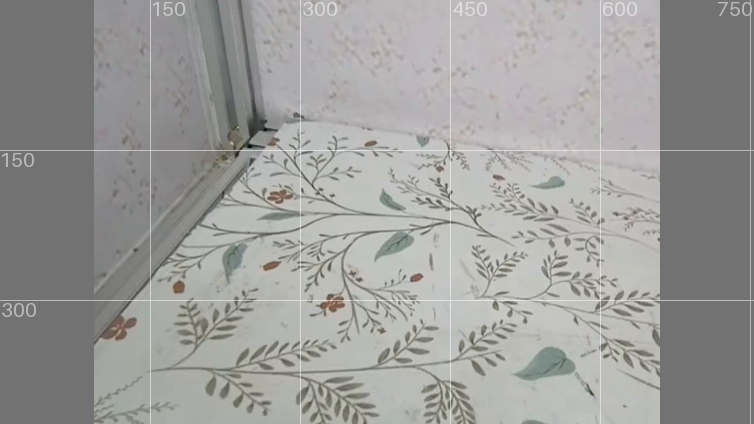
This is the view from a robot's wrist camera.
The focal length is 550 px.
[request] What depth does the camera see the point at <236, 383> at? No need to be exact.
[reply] about 26 cm
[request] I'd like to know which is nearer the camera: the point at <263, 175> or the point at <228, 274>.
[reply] the point at <228, 274>
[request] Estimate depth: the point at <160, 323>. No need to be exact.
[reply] about 29 cm
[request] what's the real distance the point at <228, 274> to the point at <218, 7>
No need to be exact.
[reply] about 23 cm
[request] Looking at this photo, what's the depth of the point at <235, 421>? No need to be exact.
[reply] about 24 cm
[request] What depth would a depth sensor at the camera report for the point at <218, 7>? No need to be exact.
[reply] about 46 cm
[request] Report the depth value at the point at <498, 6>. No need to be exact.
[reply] about 42 cm
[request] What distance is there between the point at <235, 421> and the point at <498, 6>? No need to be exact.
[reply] about 33 cm
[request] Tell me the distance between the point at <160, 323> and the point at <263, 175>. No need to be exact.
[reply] about 14 cm
